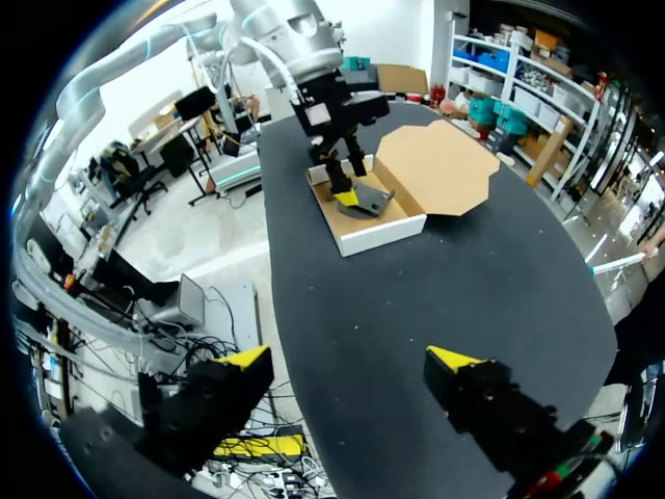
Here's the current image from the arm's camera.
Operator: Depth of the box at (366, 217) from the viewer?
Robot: 37.1 centimeters
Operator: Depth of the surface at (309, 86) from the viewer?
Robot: 19.4 centimeters
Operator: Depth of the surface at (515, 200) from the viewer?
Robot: 40.7 centimeters
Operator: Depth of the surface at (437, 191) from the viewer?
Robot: 32.2 centimeters
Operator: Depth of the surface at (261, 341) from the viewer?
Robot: 96.7 centimeters
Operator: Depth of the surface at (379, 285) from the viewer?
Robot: 30.8 centimeters
